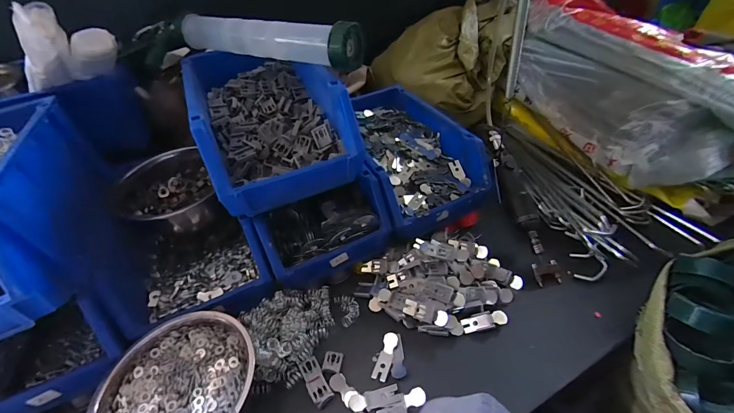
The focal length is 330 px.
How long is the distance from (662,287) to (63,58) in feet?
2.97

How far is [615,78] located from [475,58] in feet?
0.99

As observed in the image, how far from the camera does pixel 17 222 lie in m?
0.35

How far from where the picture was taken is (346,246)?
0.53 meters

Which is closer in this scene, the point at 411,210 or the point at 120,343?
the point at 120,343

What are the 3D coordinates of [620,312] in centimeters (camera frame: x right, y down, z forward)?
(36.2, 15.1, 46.8)

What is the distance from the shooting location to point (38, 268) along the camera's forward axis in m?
0.35

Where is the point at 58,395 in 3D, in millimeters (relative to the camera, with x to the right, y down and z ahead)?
(-401, 246, 426)

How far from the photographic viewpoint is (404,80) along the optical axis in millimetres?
794

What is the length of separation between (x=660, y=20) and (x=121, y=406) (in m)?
2.20

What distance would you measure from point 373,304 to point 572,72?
0.62 metres

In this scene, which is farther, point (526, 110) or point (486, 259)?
point (526, 110)

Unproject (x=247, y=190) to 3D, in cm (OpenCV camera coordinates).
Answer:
(-15.1, -2.0, 41.2)

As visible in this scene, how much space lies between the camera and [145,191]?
1.937ft

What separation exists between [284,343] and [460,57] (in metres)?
0.74

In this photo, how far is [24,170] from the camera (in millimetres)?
387

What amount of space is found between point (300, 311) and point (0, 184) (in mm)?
366

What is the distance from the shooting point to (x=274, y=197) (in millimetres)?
434

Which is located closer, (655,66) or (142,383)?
(142,383)

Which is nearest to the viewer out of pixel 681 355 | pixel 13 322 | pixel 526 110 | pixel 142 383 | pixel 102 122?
pixel 13 322

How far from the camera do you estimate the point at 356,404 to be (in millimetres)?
413

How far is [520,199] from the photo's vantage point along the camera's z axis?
55.2 cm

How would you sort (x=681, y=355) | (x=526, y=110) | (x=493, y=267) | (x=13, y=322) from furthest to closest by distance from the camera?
(x=526, y=110) > (x=493, y=267) > (x=681, y=355) > (x=13, y=322)
